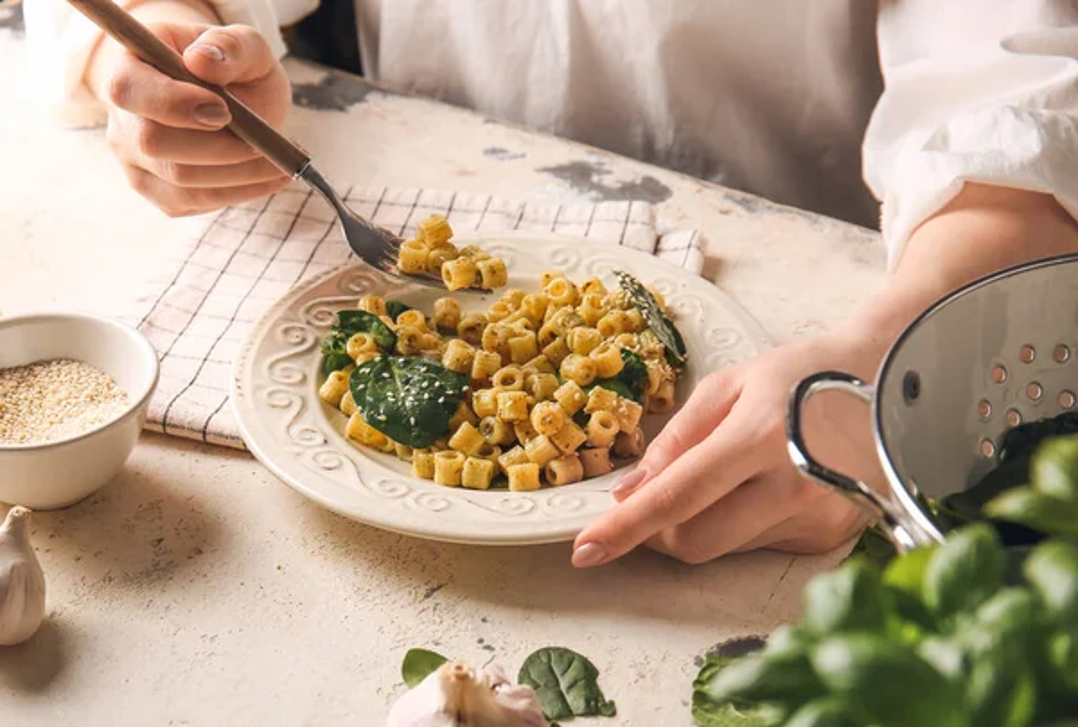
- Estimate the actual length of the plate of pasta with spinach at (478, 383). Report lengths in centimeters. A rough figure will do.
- 26 cm end to end.
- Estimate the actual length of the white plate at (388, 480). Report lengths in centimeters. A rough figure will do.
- 26 cm end to end.
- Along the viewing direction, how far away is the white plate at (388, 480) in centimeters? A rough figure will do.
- I'd say 84 cm.
